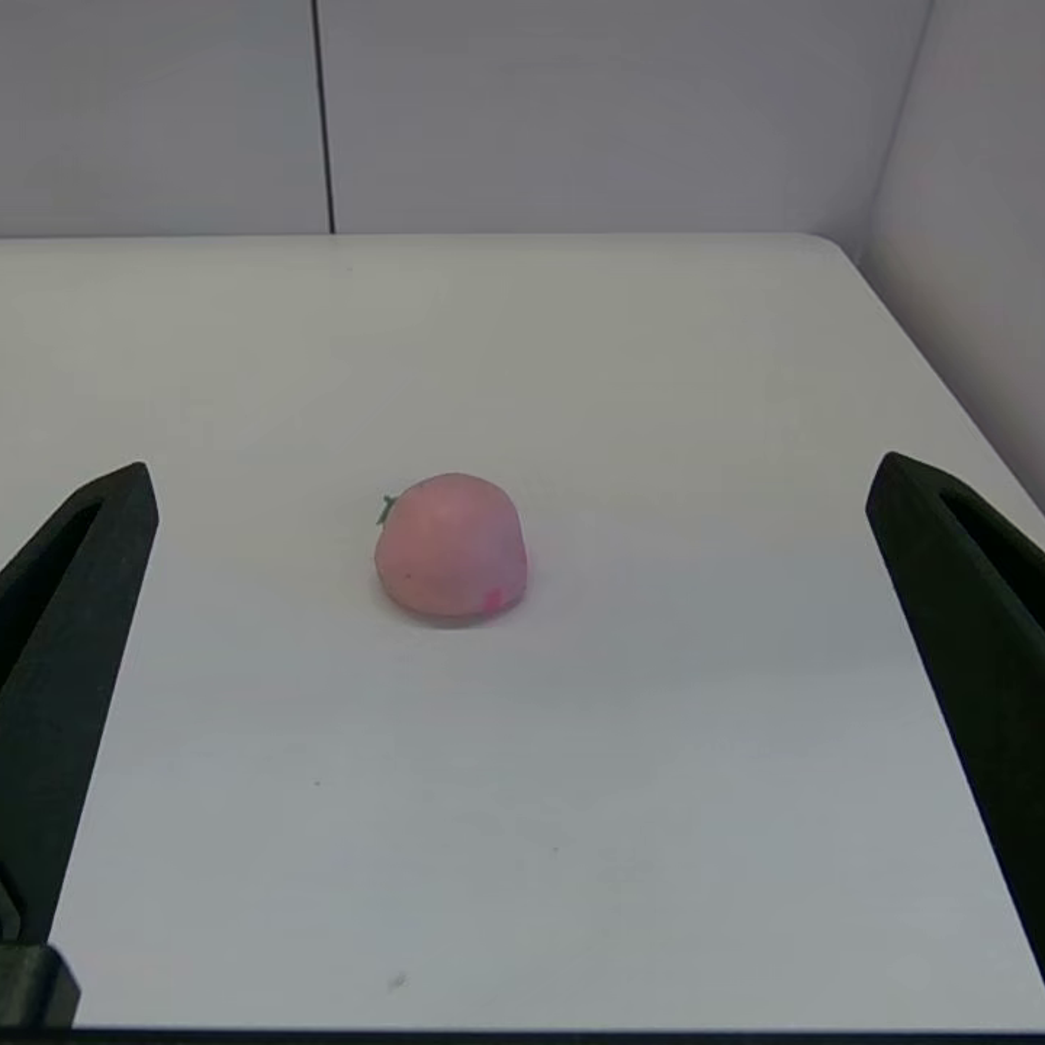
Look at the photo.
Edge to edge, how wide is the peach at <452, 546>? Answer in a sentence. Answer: The estimated width of the peach at <452, 546> is 58 millimetres.
